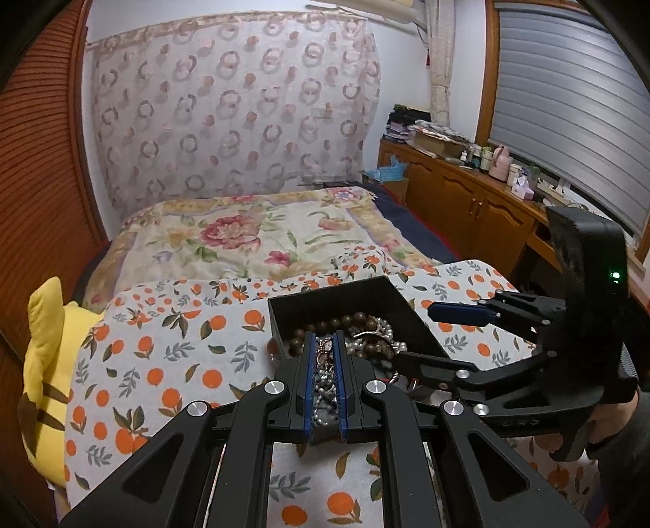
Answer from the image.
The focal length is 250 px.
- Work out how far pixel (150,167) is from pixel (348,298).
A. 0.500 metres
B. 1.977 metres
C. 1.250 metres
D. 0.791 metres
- B
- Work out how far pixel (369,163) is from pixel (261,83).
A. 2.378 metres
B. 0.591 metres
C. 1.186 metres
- C
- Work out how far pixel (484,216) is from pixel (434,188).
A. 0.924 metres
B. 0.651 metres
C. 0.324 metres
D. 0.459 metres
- D
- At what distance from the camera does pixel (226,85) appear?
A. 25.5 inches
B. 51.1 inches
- B
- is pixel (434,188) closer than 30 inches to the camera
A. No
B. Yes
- A
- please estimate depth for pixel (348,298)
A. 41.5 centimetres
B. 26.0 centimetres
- B
